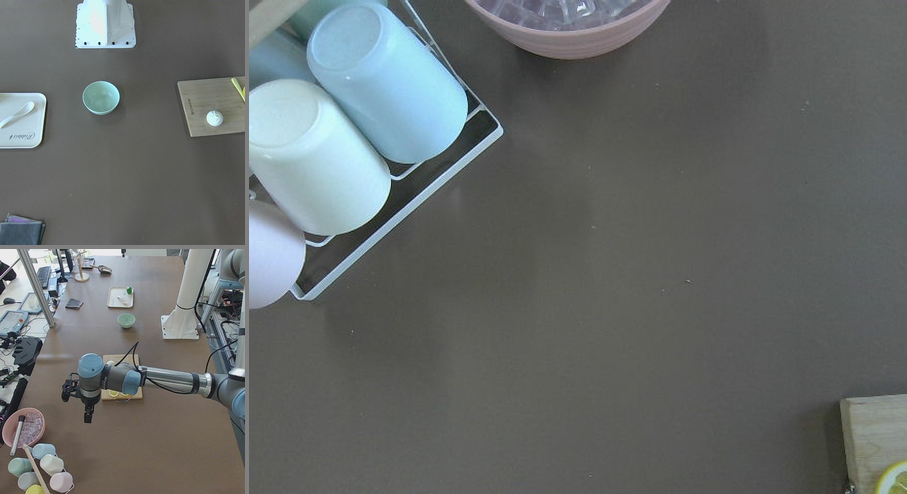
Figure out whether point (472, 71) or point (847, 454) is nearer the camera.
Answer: Point (847, 454).
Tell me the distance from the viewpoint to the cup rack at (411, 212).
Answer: 41.8 cm.
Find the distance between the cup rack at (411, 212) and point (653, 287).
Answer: 21.8 cm.
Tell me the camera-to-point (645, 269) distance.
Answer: 39.8 cm.
